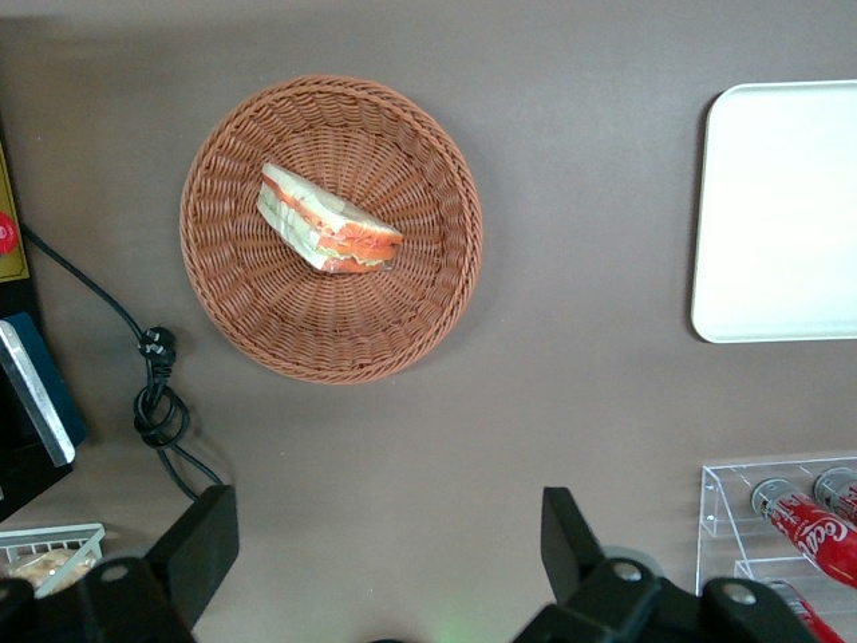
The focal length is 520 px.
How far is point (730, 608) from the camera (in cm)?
9.2
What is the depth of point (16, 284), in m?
0.53
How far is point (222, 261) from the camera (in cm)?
52.8
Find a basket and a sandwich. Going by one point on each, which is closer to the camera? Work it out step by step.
Basket: at (350, 134), depth ≈ 51.3 cm
Sandwich: at (338, 237), depth ≈ 42.9 cm
Depths: 42.9 < 51.3
Closer to the camera: sandwich
